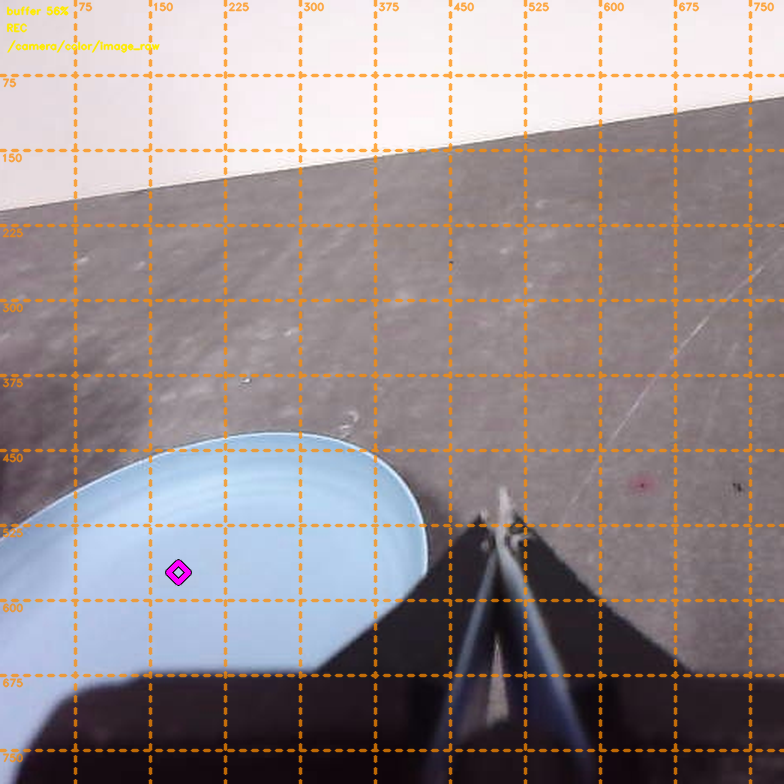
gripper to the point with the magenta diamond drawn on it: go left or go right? left
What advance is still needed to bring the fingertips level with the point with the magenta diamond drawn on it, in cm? roughly 14.4cm
